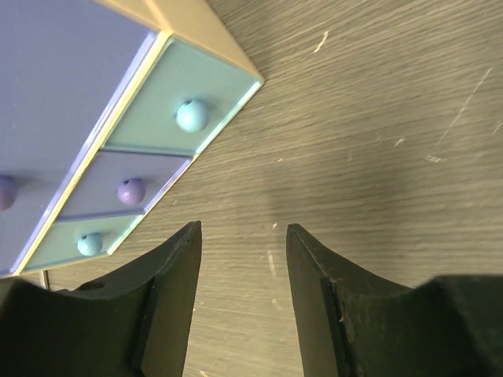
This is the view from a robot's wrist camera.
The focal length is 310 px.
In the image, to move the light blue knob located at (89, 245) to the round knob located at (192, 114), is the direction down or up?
up

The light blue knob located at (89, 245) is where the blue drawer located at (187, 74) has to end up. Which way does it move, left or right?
left

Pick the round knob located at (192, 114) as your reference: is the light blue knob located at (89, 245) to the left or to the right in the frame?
left

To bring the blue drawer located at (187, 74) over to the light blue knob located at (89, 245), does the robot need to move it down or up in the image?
down

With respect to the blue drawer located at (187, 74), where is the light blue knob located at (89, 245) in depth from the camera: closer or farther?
farther

